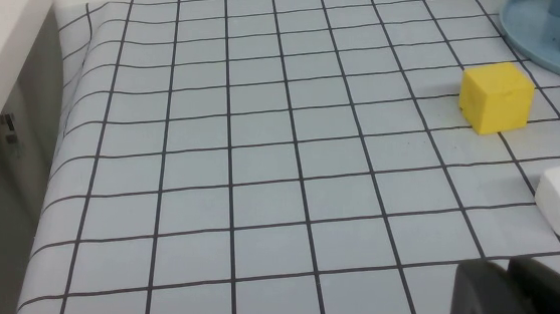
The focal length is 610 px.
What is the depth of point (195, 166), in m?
0.475
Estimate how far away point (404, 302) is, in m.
0.365
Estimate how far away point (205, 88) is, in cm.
56.1
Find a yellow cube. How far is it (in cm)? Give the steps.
Pixel: (496, 99)
Opposite edges: (459, 104), (533, 90)
Apparent span = sqrt((533 - 459)**2 + (104 - 90)**2) = 75 px
Actual span ~ 5.8 cm
Depth = focal length * actual span / apparent span = 610 * 5.8 / 75 = 47.2 cm
